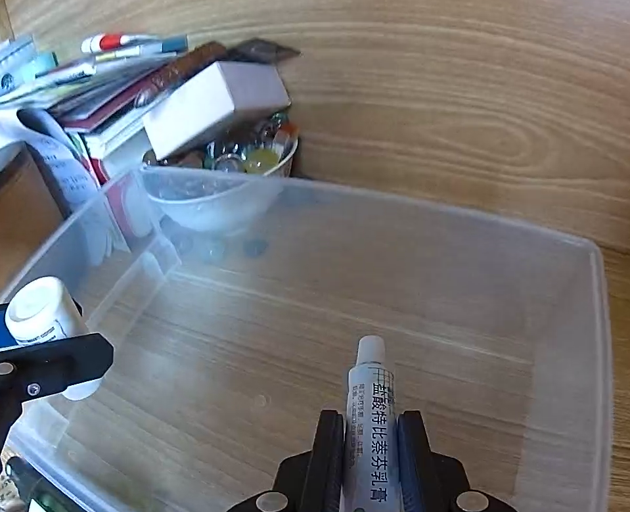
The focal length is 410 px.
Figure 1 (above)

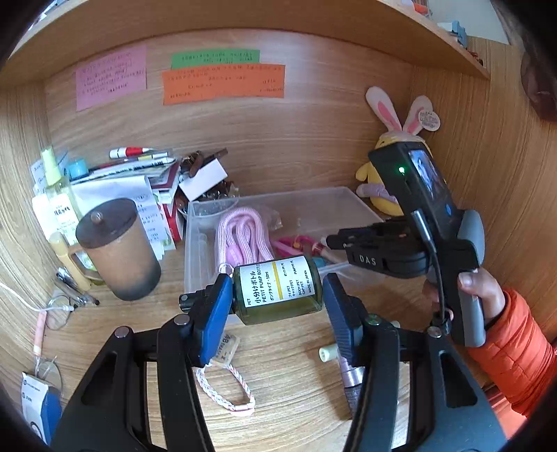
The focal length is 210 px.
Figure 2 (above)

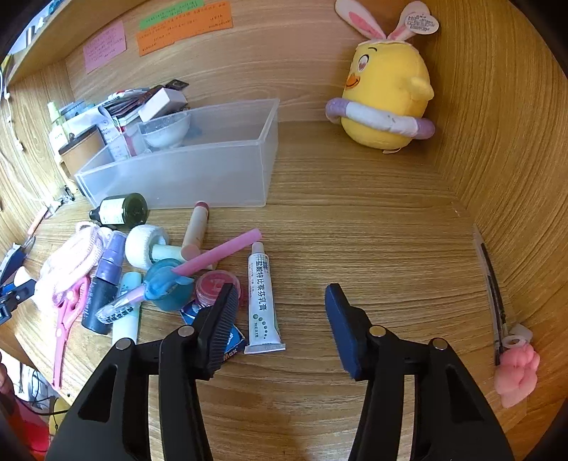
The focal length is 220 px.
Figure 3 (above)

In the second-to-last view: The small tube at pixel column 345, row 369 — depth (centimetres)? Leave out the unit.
15.8
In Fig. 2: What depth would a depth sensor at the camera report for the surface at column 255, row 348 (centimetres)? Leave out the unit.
20.4
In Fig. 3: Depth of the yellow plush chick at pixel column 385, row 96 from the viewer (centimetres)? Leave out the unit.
20.1
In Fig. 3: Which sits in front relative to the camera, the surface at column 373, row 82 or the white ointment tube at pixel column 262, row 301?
white ointment tube at pixel column 262, row 301
